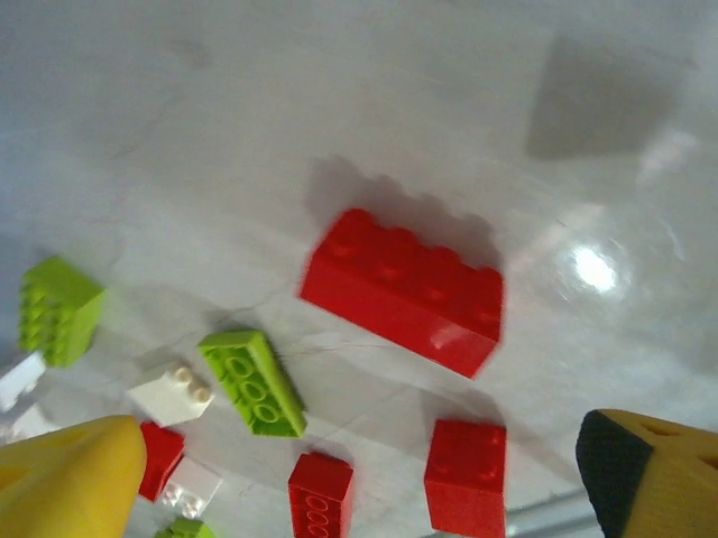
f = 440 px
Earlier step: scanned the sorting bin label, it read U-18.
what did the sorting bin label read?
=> U-18
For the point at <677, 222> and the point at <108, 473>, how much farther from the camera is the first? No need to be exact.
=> 44 mm
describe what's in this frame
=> A wrist or gripper camera view of toy building bricks scattered on a pale, glossy surface, with yellowish gripper fingers at the lower edges.
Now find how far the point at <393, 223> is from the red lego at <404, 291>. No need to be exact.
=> 31 mm
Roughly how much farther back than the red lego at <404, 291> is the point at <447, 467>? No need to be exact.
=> 48 mm
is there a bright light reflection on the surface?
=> Yes, on the right side.
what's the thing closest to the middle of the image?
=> a red toy building brick
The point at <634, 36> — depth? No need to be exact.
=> 106 mm
